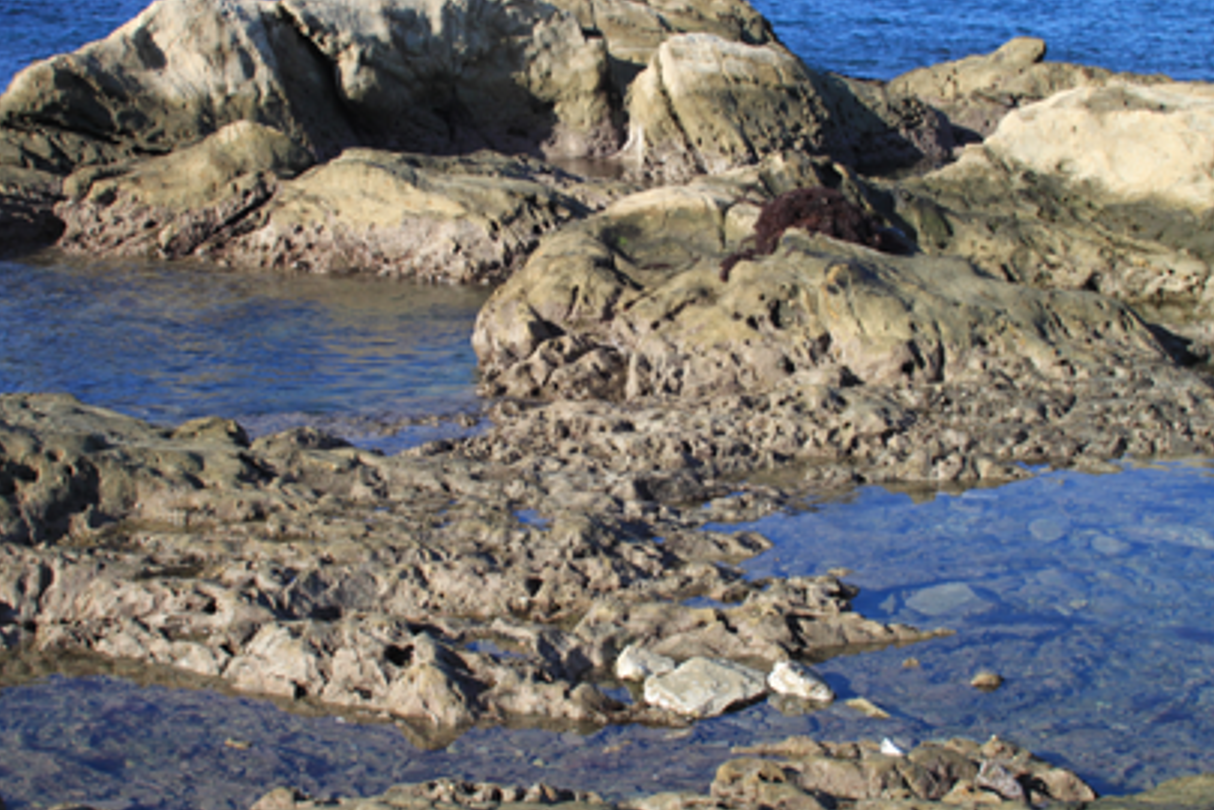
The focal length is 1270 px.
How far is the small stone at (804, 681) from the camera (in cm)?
622.3
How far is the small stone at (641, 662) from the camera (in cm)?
638.7
